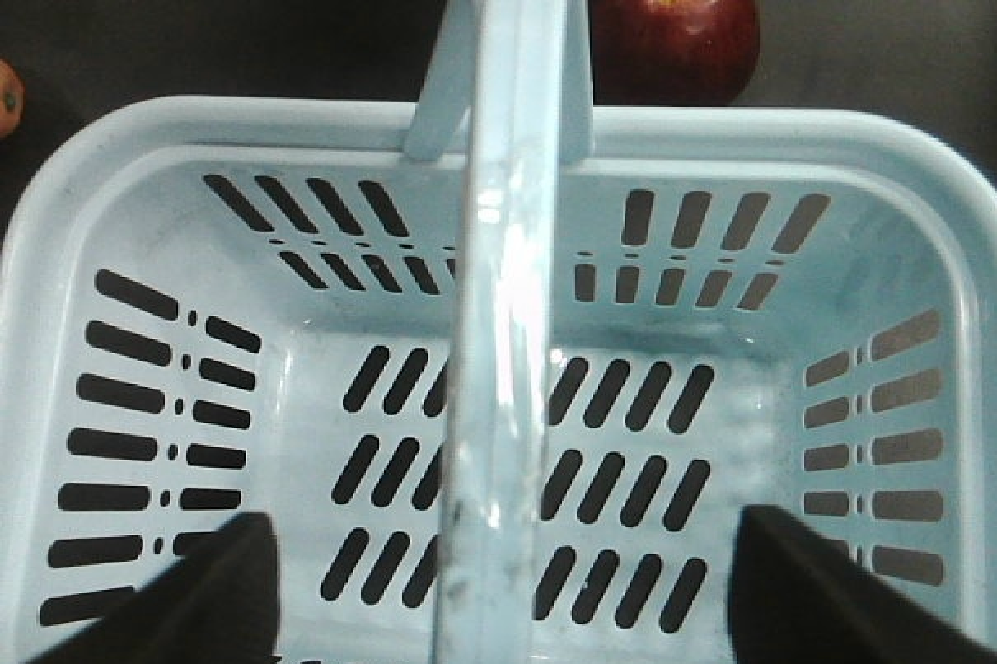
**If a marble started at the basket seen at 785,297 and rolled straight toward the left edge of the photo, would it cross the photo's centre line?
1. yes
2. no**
1.

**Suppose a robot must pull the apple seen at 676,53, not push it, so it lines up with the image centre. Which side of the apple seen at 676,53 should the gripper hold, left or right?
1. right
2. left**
2.

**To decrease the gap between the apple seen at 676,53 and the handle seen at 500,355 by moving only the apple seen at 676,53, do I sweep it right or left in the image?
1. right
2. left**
2.

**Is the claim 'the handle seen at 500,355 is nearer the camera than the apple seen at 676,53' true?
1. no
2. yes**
2.

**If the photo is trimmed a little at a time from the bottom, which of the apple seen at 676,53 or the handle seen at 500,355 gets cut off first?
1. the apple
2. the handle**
2.

